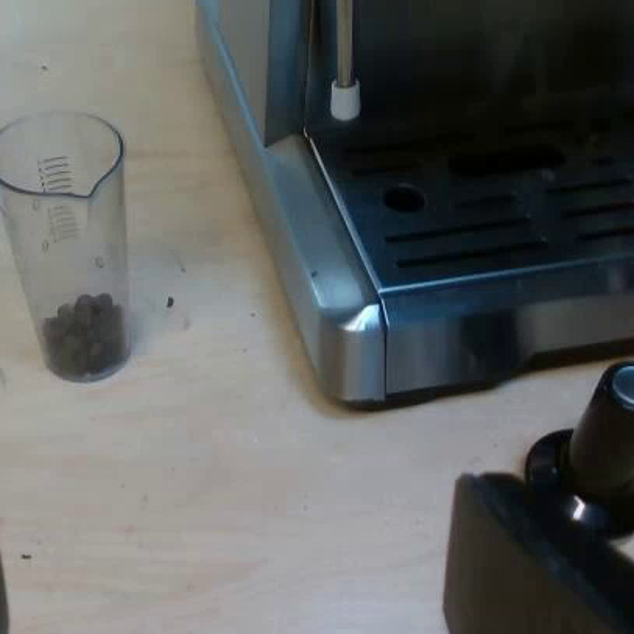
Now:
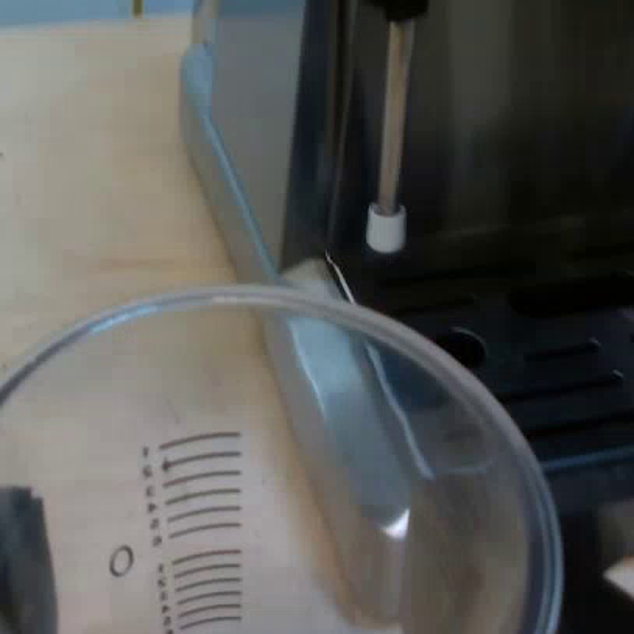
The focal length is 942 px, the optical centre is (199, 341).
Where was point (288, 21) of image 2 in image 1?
out of view
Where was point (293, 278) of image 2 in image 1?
[277, 150]
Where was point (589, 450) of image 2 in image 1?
[496, 269]
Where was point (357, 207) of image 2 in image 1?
[324, 89]
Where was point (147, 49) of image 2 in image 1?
out of view
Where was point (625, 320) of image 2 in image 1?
[542, 178]
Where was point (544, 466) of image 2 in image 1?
[460, 279]
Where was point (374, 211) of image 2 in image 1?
[335, 85]
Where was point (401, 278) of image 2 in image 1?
[363, 147]
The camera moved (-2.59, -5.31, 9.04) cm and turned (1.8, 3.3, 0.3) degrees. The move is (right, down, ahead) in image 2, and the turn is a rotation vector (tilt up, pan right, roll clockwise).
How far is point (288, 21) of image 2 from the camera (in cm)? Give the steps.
In image 1: out of view, so can't triangulate
Depth by eye ≈ 31.6 cm
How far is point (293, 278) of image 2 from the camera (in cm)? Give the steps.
In image 1: (277, 150)
Lens distortion: small
Corrected for the turn = (277, 150) rotated by (-1.8, -3.3, -0.3) degrees = (221, 181)
Disparity in y = 181 − 278 = -97 px
Pixels from centre = 181 − 341 = -160 px
Depth = (focal length × move down − pixels from centre × move ahead) / disparity = (942 × (-5.31) − (-160) × 9.04) / (-97) = (-5002.02 − (-1446.4)) / (-97) = -3555.62 / (-97) = 36.7 cm
